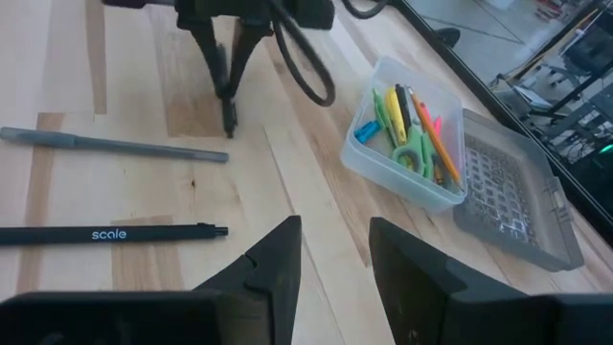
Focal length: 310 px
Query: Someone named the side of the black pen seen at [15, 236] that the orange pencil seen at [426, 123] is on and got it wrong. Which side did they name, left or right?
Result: left
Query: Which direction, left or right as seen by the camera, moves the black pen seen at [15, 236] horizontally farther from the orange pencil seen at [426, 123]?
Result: left
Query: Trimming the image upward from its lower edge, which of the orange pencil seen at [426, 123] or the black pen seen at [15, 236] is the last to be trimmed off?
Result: the orange pencil
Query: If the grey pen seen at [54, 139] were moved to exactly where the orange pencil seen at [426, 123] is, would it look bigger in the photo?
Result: no
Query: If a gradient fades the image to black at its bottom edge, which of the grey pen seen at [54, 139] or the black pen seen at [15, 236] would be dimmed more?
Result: the black pen
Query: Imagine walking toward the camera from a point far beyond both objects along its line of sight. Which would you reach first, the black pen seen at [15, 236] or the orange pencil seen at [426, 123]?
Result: the orange pencil
